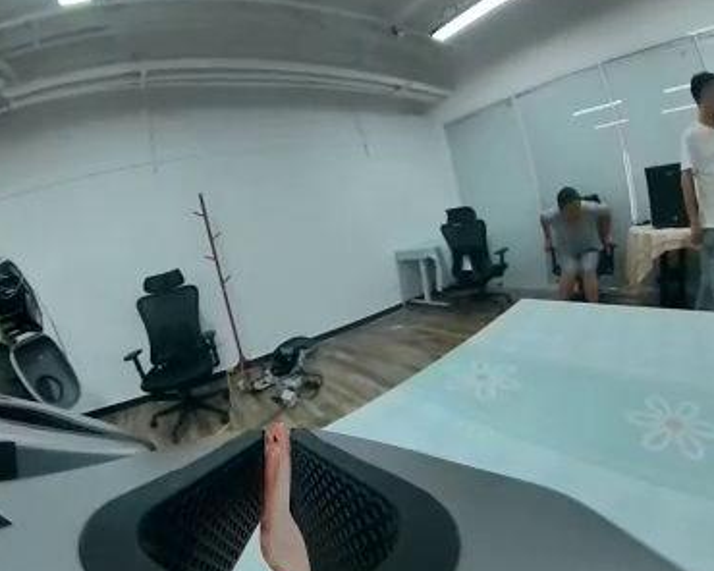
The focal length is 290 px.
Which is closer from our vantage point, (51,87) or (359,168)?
(51,87)

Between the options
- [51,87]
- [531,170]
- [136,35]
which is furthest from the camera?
[531,170]

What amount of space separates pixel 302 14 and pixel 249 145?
1.430 m

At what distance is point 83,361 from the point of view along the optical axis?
5.581 feet

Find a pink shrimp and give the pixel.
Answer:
[278, 514]

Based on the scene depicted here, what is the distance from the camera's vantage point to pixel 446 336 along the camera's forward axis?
268.7cm

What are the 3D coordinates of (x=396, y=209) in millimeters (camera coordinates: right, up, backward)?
(505, 940, -3638)

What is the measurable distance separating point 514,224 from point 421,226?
3.797 feet

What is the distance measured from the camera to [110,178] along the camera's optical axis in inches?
70.90

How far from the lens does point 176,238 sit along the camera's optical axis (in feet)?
7.088

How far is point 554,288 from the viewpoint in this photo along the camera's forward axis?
10.832 ft

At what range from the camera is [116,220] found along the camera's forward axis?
185.3 cm

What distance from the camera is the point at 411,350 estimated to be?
8.334ft

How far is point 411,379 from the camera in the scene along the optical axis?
0.644m

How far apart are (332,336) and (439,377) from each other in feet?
8.427

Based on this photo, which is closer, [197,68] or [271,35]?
[197,68]

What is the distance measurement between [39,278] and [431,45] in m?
4.999

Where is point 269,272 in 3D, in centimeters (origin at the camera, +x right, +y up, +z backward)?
(-82.8, 12.0, -268.5)
